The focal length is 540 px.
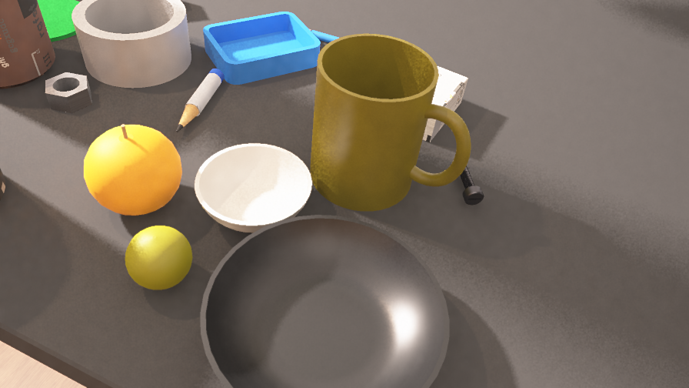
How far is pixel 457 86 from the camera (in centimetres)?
48.3

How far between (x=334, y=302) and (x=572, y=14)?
1.743 feet

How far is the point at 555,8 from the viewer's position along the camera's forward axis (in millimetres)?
680

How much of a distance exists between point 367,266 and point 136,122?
24.1 centimetres

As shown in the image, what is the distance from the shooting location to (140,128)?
1.187 feet

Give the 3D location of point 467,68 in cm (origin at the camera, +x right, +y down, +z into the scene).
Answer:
(12.9, -13.2, 56.2)

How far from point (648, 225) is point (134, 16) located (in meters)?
0.499

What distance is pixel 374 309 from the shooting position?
1.123 feet

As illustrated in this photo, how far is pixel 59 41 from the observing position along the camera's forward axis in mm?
524

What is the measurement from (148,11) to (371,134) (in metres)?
0.304

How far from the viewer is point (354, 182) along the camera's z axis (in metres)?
0.385

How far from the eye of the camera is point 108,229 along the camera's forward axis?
0.371 m

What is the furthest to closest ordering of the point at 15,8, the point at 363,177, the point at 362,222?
the point at 15,8 > the point at 363,177 > the point at 362,222

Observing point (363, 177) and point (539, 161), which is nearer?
point (363, 177)

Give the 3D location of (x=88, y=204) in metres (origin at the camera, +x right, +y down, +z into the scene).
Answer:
(-0.184, 0.007, 0.385)

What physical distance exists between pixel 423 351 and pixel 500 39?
1.393 ft

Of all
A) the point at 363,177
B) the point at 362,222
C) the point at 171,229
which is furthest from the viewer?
the point at 363,177

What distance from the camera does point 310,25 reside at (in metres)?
0.592

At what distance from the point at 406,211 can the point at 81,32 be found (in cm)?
31.4

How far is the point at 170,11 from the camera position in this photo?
0.509 m

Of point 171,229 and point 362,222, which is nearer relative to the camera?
point 171,229

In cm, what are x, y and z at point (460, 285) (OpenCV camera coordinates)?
(8.0, 6.3, 36.6)

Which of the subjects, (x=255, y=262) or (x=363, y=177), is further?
(x=363, y=177)
